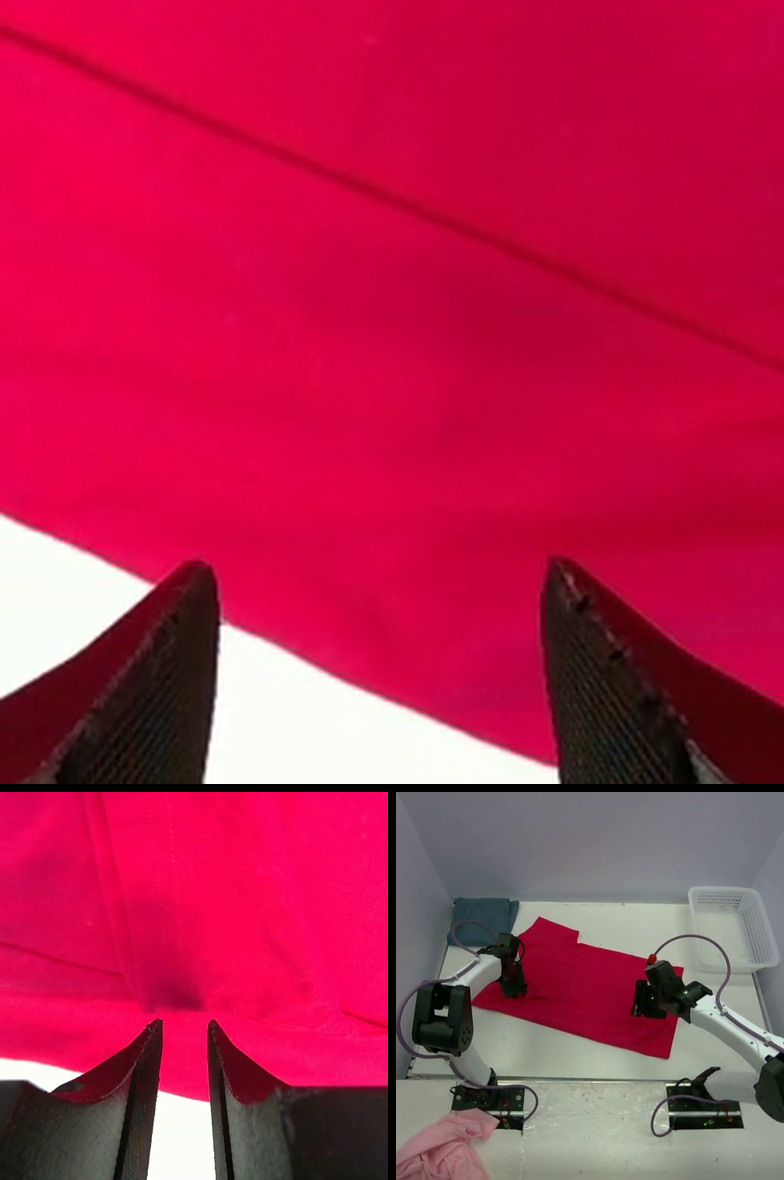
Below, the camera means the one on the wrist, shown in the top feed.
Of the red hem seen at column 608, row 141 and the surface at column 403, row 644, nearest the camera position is the red hem seen at column 608, row 141.
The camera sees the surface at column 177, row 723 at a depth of 5 in.
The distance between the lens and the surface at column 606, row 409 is 9 in.
